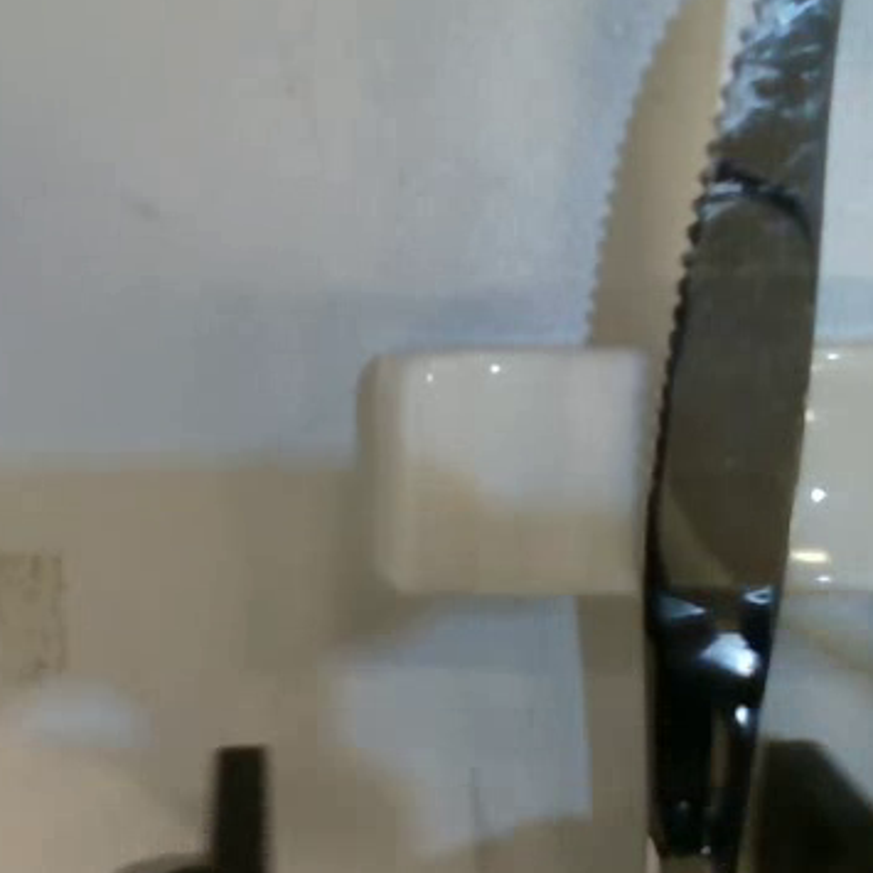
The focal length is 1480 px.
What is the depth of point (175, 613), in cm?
20.7
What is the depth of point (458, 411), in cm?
18.5
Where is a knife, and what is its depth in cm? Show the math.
Location: (734, 409)
Opposite edges: (652, 490), (791, 506)
Span in pixels = sqrt((791 - 652)**2 + (506 - 490)**2) = 140 px
Actual span ~ 1.6 cm
Distance = focal length * actual span / span in pixels = 1480 * 1.6 / 140 = 16.9 cm
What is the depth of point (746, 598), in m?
0.180
